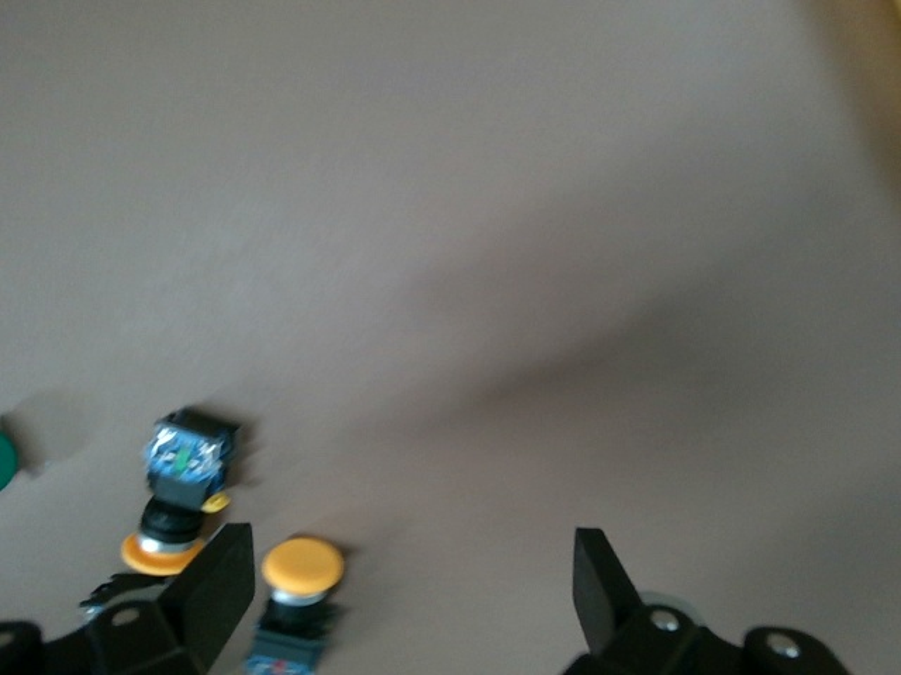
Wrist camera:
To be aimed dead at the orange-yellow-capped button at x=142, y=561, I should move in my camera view down.
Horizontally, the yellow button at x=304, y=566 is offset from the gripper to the left.
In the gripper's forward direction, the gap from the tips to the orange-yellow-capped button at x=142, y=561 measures 0.098 m.
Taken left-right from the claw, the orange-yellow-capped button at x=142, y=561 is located 0.142 m left.
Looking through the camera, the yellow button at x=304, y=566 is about 0.279 m away.
